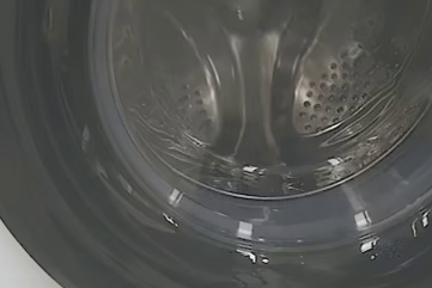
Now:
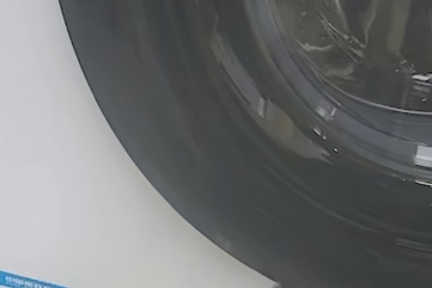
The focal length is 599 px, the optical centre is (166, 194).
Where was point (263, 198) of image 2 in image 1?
[144, 276]
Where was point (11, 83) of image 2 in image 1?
out of view
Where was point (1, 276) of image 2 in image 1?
out of view
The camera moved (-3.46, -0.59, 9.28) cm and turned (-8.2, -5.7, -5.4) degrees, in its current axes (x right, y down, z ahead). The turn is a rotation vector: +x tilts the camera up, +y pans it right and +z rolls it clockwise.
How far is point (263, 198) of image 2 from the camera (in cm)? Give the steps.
In image 1: (144, 276)
Lens distortion: small
Corrected for the turn = (144, 276) rotated by (8.2, 5.7, 5.4) degrees = (200, 190)
Shift in x = 200 − 263 = -63 px
Pixels from centre = 200 − 166 = 34 px
Depth = (focal length × move right − pixels from centre × move ahead) ÷ shift = (599 × (-3.46) − 34 × 9.28) ÷ (-63) = (-2072.54 − 315.52) ÷ (-63) = -2388.06 ÷ (-63) = 37.9 cm
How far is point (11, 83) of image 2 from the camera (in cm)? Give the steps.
In image 1: out of view, so can't triangulate
Estimated depth ≈ 38.4 cm
